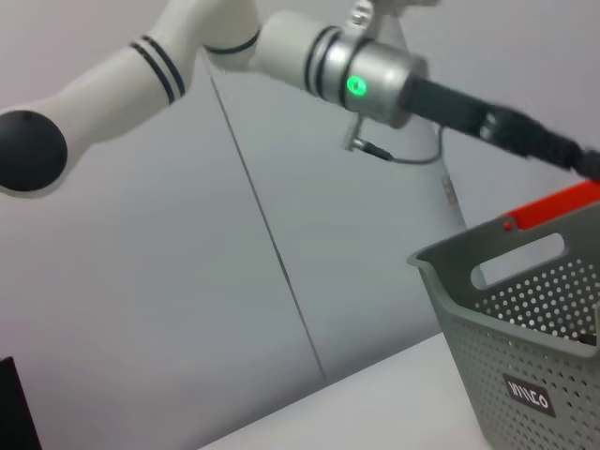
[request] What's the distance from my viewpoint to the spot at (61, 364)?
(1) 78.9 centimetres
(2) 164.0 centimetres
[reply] (1) 78.9 centimetres
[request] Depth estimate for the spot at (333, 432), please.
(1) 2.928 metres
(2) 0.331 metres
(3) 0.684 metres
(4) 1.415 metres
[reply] (3) 0.684 metres
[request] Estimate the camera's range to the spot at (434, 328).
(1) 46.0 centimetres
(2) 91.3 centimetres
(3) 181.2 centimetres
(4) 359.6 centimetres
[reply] (2) 91.3 centimetres
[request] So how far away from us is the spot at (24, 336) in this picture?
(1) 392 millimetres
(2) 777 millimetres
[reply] (2) 777 millimetres
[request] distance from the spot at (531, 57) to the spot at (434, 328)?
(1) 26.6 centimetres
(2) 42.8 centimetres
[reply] (2) 42.8 centimetres
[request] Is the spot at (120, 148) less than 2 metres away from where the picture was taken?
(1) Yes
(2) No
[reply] (1) Yes
